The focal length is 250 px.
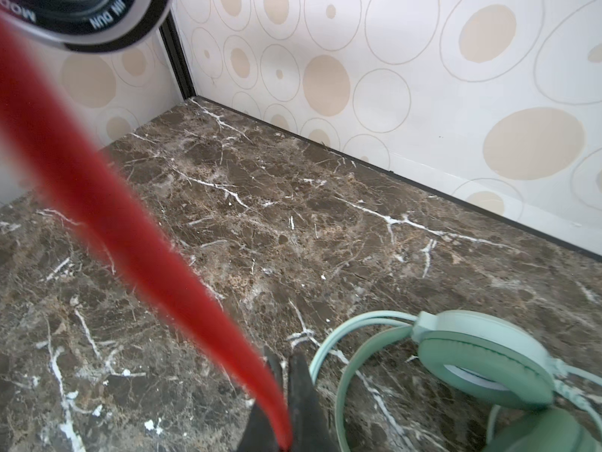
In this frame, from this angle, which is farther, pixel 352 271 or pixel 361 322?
pixel 352 271

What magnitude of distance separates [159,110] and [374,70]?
58.2cm

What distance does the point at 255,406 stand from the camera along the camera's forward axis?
2.65 inches

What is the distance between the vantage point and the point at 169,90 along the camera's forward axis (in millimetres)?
684

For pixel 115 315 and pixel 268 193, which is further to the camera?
pixel 268 193

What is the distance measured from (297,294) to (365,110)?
341 mm

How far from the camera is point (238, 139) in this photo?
55.5 centimetres

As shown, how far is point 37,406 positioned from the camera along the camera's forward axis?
0.878ft

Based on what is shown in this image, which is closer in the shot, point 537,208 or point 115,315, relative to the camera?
point 115,315

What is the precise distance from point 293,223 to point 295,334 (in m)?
0.164

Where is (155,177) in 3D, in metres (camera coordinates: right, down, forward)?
(-0.290, -0.091, 0.486)

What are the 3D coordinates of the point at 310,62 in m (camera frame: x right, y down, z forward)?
(0.017, -0.290, 0.479)

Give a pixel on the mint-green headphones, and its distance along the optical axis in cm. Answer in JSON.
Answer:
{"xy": [473, 364], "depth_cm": 22.4}

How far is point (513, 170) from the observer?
16.07 inches

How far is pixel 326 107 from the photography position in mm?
520

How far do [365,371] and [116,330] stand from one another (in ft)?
1.026

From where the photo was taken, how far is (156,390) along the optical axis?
27.8cm

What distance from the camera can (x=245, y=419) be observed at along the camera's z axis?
0.871 ft
